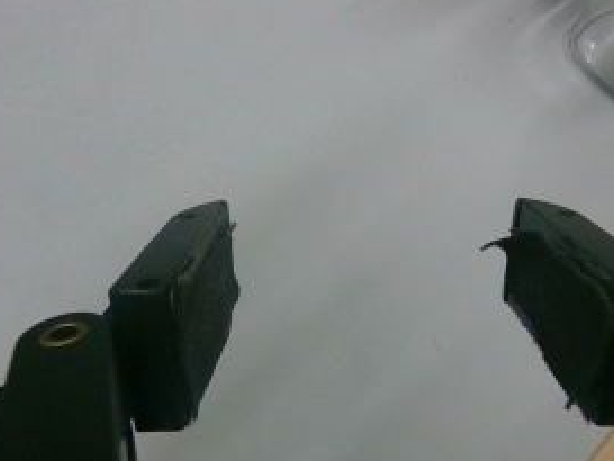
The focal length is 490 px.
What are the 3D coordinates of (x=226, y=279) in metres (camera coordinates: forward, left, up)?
(0.098, 0.016, -0.010)

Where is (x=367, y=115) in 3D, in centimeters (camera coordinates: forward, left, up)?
(25.2, -3.2, 5.9)

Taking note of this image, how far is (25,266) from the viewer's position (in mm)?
215

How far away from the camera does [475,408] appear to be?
0.196 metres

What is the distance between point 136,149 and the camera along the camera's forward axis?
0.785 ft

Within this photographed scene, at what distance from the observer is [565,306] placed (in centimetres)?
8.2

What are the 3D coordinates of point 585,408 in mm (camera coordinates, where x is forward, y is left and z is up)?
(77, -46, -30)

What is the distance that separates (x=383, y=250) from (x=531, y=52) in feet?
0.503

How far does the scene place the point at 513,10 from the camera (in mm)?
285

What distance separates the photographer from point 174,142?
0.791ft

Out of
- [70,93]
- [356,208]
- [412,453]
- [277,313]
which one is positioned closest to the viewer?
[412,453]

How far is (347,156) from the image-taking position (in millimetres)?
242

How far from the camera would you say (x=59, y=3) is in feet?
0.897

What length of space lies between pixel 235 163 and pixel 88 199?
6.8 centimetres

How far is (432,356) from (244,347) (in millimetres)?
80

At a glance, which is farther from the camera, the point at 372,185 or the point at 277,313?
the point at 372,185

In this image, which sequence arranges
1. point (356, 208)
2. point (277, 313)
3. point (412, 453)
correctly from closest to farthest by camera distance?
point (412, 453), point (277, 313), point (356, 208)

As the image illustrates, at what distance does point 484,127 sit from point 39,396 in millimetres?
240

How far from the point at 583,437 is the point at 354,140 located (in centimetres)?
16.8

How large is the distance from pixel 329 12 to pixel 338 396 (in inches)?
8.18

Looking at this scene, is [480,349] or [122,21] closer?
[480,349]

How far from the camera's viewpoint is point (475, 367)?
203mm

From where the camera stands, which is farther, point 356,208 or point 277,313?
point 356,208
